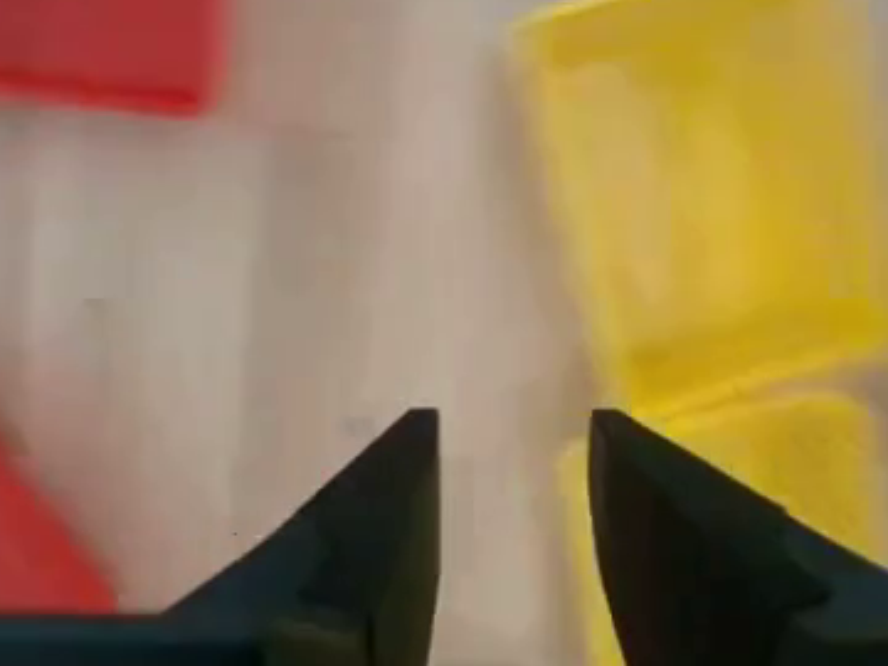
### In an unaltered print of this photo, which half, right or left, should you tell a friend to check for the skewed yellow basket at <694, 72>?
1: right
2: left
1

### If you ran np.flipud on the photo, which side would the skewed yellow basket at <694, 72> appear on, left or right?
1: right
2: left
1

